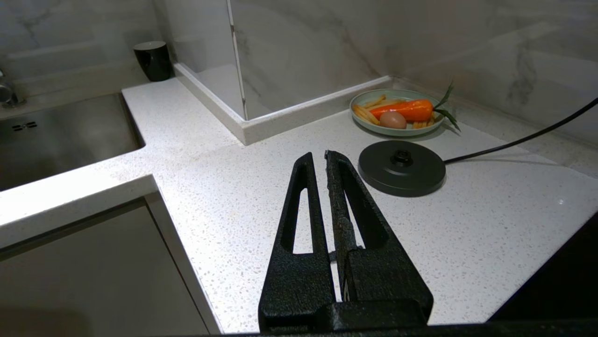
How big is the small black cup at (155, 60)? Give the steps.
Physical size: about 8.3 cm
Opposite edges: (140, 65), (168, 57)
Size in pixels = sqrt((168 - 140)^2 + (65 - 57)^2) = 29 px
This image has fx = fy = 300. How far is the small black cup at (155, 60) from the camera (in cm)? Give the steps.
Depth = focal length * physical size / size in pixels = 300 * 8.3 / 29 = 85.9 cm
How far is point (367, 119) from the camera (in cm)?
62.8
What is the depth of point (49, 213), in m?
0.48
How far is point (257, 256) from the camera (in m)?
0.39
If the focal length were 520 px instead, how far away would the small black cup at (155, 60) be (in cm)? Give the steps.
Depth = focal length * physical size / size in pixels = 520 * 8.3 / 29 = 148.8 cm
